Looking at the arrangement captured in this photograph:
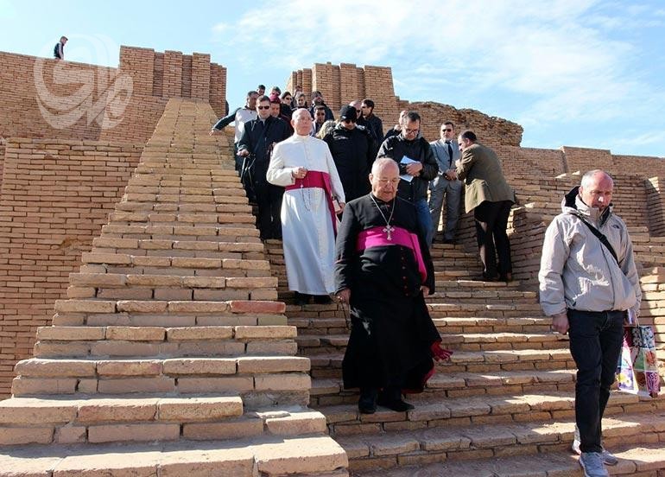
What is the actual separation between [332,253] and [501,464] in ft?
7.20

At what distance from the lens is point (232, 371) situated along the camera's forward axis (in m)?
2.72

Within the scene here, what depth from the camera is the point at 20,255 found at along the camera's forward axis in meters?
7.02

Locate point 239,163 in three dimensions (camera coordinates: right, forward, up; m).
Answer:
(-1.15, 6.74, 0.93)

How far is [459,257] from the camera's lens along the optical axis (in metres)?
6.46

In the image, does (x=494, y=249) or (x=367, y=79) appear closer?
(x=494, y=249)

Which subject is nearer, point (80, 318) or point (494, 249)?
point (80, 318)

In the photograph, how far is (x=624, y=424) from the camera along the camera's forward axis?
3.64 meters

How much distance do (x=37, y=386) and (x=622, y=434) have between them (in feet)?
11.5

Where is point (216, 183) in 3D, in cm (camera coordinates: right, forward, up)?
(-96, 447, 45)

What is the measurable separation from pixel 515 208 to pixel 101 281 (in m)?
4.86

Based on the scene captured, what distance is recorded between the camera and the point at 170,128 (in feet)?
20.5

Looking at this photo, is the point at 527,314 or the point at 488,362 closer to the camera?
the point at 488,362

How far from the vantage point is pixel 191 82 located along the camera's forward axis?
13.8m

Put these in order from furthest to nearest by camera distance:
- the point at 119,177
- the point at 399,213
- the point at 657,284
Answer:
1. the point at 119,177
2. the point at 657,284
3. the point at 399,213

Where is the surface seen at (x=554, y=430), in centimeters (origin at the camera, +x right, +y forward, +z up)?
(141, 343, -122)

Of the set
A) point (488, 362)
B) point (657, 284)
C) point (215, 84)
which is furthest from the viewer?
point (215, 84)

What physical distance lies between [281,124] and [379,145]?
1.26 meters

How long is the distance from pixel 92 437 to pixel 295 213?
273cm

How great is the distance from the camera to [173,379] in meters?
2.65

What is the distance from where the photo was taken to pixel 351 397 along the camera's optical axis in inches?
140

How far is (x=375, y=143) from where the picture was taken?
19.9 feet

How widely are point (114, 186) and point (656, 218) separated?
902 cm
